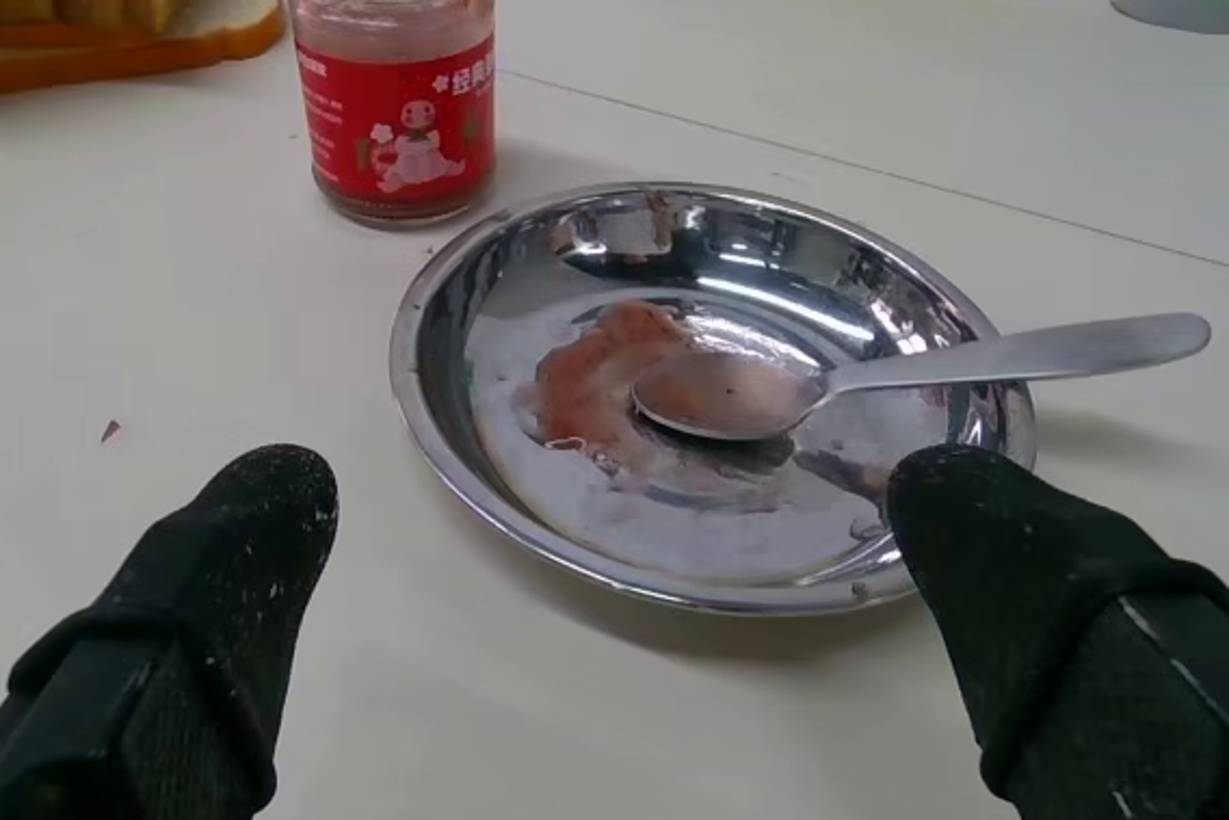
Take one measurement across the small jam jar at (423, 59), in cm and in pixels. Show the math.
Physical size ≈ 5.4 cm
Opposite edges: (299, 59), (492, 59)
Apparent size = 492 − 299 = 193 px
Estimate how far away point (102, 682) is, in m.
0.061
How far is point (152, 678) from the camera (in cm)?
6.1
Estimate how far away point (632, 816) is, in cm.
14.3
